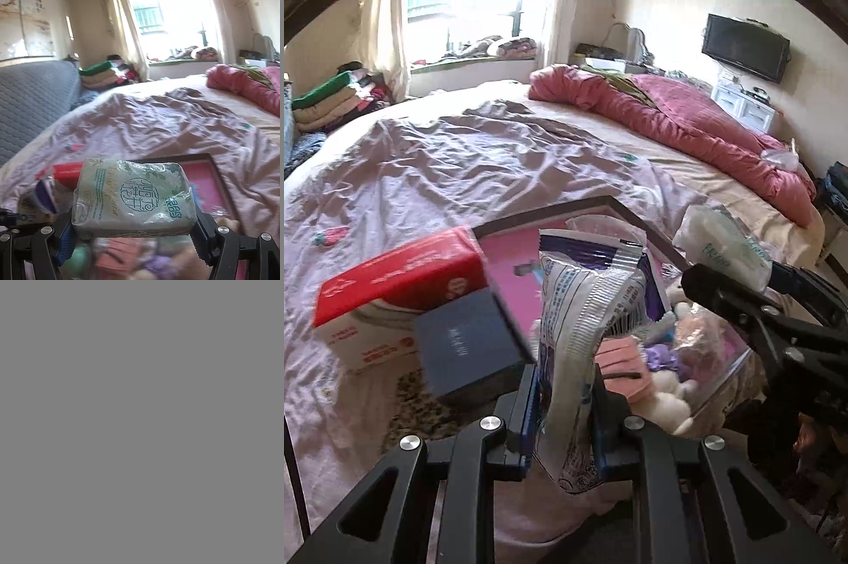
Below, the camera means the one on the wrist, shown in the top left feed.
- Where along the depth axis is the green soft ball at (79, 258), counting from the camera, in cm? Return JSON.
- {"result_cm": 16.9}
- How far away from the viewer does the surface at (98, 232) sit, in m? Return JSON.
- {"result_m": 0.075}
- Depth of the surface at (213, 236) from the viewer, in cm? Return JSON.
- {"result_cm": 6.6}
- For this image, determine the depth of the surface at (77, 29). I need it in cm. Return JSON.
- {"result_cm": 226.7}
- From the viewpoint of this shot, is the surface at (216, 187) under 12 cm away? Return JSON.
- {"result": false}
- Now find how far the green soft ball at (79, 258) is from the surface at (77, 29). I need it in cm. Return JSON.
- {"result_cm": 326.4}
